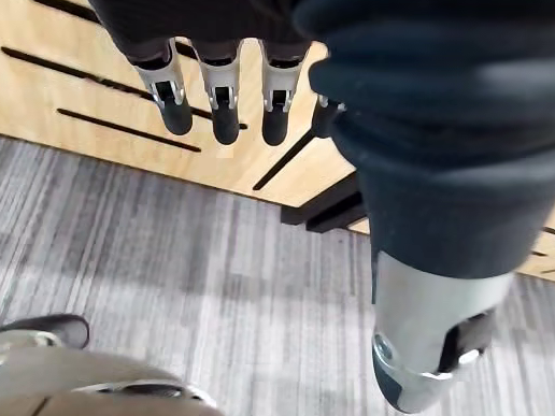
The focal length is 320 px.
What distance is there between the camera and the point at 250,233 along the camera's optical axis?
0.779 m

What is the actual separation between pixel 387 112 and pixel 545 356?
144.7cm

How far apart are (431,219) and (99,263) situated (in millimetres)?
682

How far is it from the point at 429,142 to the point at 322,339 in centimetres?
79.0

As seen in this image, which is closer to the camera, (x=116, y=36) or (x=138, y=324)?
(x=116, y=36)

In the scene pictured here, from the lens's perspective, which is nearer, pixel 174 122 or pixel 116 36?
pixel 116 36

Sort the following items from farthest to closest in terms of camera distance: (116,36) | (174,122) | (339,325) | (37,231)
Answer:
(339,325) → (37,231) → (174,122) → (116,36)

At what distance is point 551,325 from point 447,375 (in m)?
1.444

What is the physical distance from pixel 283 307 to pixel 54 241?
0.501 metres

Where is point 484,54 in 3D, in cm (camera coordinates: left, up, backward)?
(-3.0, 2.2, -5.0)

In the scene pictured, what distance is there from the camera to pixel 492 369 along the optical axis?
974 mm

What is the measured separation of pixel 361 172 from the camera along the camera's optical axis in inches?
3.04

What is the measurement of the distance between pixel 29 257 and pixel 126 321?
0.215 meters

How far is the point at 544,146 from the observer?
0.196 feet

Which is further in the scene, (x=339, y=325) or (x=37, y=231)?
(x=339, y=325)

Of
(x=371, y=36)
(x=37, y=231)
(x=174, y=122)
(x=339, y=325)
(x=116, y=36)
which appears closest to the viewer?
(x=371, y=36)

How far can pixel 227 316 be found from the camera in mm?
693

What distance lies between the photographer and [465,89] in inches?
2.06

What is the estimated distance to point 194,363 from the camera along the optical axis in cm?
63.8

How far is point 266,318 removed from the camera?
729mm

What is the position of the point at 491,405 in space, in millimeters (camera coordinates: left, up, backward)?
(-599, -558, -929)

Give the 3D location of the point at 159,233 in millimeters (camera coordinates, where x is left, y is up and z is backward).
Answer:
(255, -56, -687)

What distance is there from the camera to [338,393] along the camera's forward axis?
2.467 feet
